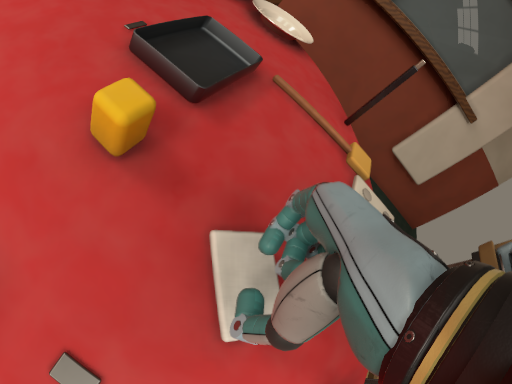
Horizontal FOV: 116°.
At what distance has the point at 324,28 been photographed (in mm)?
1579

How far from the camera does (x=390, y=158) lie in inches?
78.85

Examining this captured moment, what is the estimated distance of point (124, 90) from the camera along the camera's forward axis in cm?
15.7

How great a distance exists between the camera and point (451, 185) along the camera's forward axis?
1.841 metres

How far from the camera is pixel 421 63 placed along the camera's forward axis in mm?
324

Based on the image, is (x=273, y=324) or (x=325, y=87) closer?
(x=273, y=324)

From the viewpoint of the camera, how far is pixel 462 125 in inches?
56.16

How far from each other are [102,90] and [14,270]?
13.8 centimetres

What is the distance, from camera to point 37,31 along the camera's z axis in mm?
175

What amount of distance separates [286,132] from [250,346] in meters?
0.260

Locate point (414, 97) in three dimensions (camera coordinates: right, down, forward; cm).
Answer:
(121.8, -72.6, 159.3)

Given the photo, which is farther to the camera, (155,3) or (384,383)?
(155,3)

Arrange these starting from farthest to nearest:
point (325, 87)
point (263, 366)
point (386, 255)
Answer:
point (325, 87), point (263, 366), point (386, 255)

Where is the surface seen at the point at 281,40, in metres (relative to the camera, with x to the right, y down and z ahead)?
(0.058, -0.344, 0.503)

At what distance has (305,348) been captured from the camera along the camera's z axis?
0.201 m

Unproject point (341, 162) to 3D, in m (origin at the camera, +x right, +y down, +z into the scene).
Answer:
(0.134, -0.046, 0.382)

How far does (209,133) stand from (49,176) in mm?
160

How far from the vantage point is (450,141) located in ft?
5.084

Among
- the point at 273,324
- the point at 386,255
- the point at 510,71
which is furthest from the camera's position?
the point at 510,71

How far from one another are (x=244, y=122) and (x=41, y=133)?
218 mm

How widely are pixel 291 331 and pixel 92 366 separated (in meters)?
0.129

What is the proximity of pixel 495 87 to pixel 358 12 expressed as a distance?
114.7cm

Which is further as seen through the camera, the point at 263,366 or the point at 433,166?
the point at 433,166
